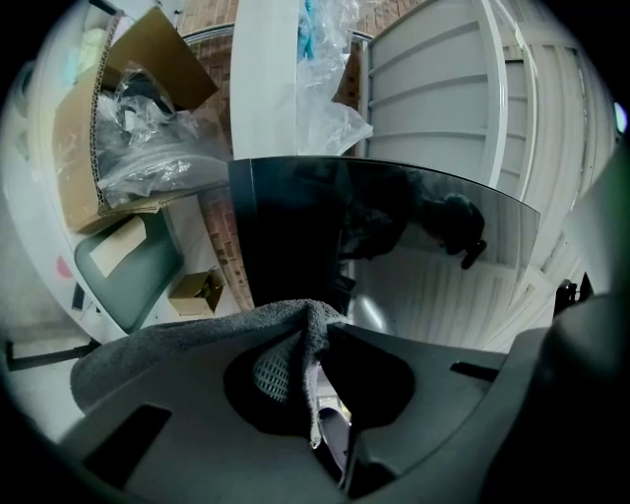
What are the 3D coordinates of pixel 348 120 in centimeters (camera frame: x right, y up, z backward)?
(6.4, 23.7, -21.8)

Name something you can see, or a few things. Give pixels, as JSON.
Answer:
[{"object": "cloth", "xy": [178, 346]}, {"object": "TV", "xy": [296, 237]}, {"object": "cardboard box", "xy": [90, 119]}]

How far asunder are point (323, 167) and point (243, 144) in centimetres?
6.8

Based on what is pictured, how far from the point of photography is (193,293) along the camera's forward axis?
1.348 ft

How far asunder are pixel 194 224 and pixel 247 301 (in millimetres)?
837

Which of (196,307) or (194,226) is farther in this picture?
(194,226)

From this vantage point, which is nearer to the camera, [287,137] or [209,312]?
[287,137]

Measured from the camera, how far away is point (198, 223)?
67.1cm

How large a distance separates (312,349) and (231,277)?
1145 mm

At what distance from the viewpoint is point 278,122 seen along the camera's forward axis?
94 millimetres

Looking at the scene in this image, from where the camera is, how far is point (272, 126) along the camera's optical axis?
0.311 ft

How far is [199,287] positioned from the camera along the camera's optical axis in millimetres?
432

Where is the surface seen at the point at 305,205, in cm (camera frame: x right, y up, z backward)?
(-0.5, 3.0, -9.6)

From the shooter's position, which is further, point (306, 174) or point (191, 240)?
point (191, 240)

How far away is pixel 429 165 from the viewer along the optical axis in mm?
342

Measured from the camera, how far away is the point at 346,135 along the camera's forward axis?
219 mm

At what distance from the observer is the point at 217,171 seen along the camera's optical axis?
0.173 m
